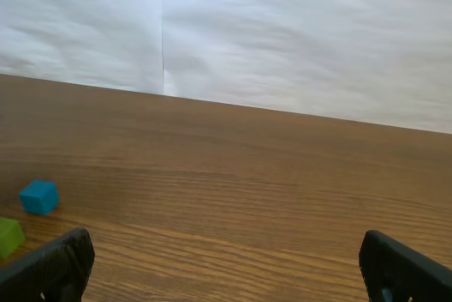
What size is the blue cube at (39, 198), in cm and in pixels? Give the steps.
Actual span ≈ 4.0 cm
Edges: (39, 180), (39, 214)
Span in pixels = 214 − 180 = 34 px
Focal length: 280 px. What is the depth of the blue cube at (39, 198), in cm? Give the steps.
Distance = focal length × actual span / span in pixels = 280 × 4.0 / 34 = 32.9 cm
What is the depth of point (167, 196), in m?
0.366
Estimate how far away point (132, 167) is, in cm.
41.1
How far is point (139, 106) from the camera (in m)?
0.585
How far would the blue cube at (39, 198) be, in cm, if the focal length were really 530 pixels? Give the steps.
Distance = focal length × actual span / span in pixels = 530 × 4.0 / 34 = 62.4 cm
